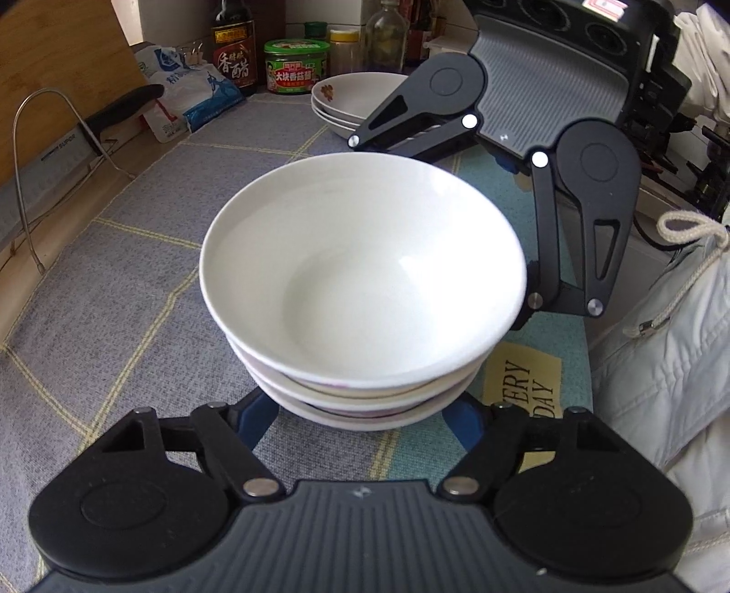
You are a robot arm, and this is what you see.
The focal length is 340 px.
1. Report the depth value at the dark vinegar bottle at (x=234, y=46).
It's roughly 0.363 m from the lens.
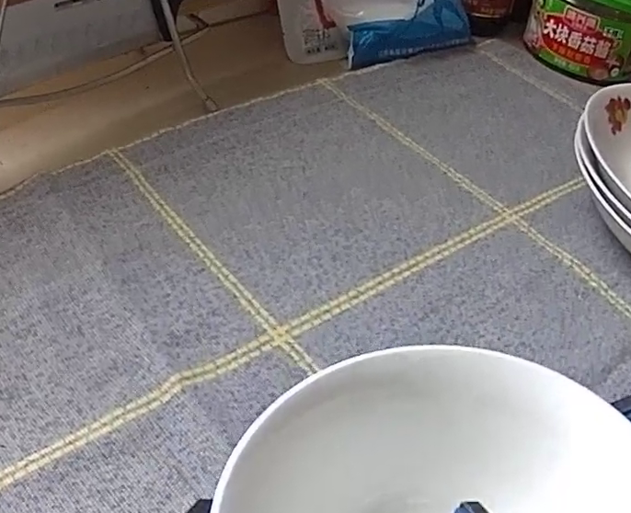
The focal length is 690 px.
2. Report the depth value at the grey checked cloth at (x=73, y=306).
It's roughly 0.283 m from the lens.
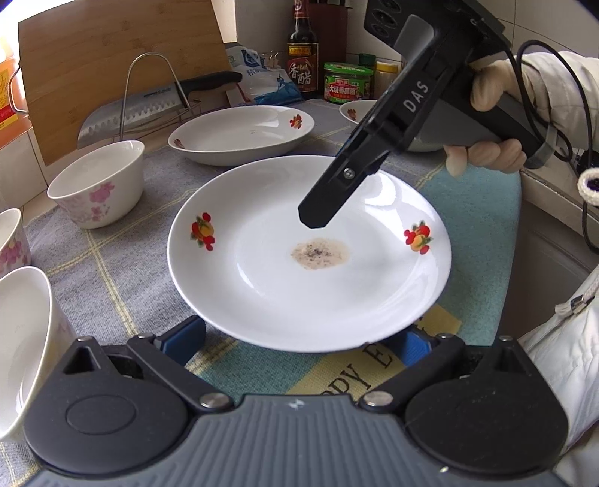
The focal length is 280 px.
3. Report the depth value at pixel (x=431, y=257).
It's roughly 0.160 m from the lens.
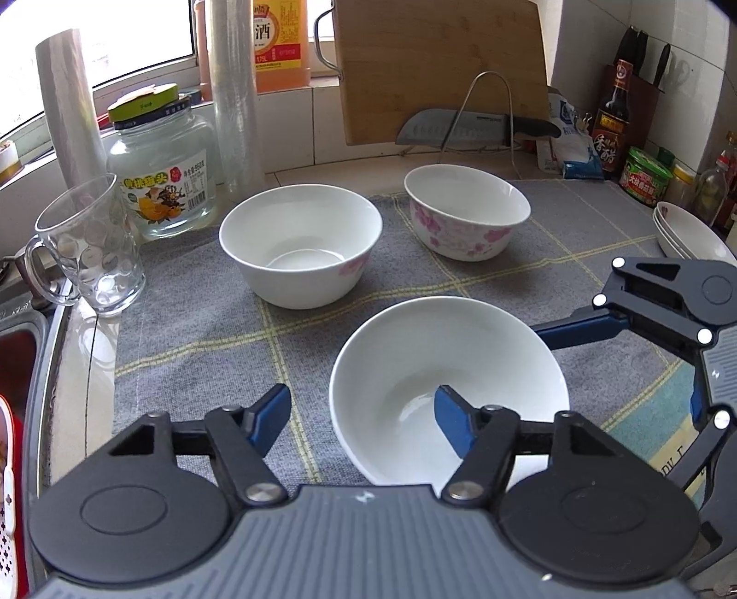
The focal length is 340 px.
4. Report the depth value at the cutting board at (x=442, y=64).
It's roughly 0.330 m from the lens.
